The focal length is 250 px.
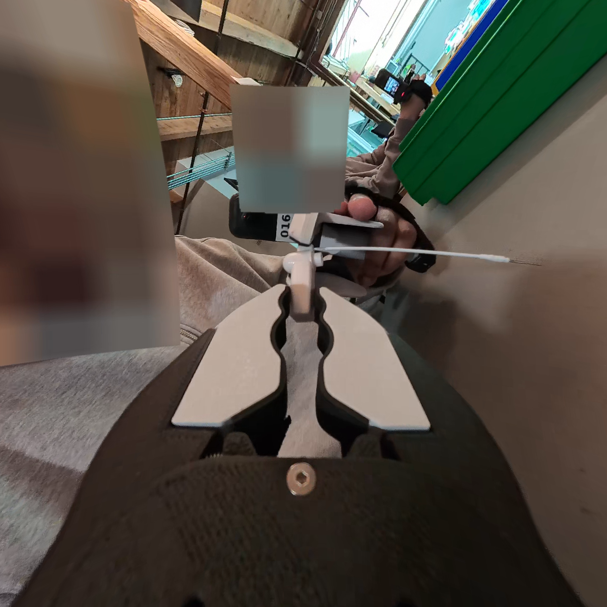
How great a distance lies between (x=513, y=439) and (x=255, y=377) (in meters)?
0.13

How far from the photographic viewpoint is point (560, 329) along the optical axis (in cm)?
13.3

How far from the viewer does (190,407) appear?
68mm

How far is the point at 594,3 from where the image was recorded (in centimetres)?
23.8

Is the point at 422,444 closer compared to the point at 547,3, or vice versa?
the point at 422,444

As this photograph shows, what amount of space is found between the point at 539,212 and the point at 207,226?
5.03 meters

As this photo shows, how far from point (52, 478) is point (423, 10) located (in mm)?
7120

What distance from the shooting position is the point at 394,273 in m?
0.28

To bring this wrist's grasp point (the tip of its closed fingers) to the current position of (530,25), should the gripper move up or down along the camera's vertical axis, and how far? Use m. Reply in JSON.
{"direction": "up", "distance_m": 0.270}

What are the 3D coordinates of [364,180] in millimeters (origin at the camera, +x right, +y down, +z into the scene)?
(225, -453, 938)

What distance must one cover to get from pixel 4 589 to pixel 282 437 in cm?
20.5

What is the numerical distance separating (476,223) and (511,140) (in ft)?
0.46

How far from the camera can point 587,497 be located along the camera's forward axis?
0.297 ft

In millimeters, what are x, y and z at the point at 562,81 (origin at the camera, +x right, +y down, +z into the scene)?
(279, -238, 274)

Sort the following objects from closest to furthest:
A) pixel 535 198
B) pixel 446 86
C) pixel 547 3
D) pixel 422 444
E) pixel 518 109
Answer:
pixel 422 444
pixel 535 198
pixel 547 3
pixel 518 109
pixel 446 86

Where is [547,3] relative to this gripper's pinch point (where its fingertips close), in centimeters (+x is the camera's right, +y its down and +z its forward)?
(23.3, -27.9, 9.7)

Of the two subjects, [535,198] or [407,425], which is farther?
[535,198]

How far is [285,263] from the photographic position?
157 millimetres

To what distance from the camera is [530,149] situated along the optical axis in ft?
0.90

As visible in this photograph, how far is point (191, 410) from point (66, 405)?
248 mm

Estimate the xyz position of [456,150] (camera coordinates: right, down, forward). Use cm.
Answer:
(20.1, -19.9, 33.3)

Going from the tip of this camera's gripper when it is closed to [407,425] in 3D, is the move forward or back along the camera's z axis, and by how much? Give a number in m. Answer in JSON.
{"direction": "back", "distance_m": 0.081}

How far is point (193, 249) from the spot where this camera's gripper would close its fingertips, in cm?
32.5

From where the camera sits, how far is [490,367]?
0.15 m

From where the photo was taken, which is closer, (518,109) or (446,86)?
(518,109)

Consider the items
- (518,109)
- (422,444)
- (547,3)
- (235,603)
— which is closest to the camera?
(235,603)

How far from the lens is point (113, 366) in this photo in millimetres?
261
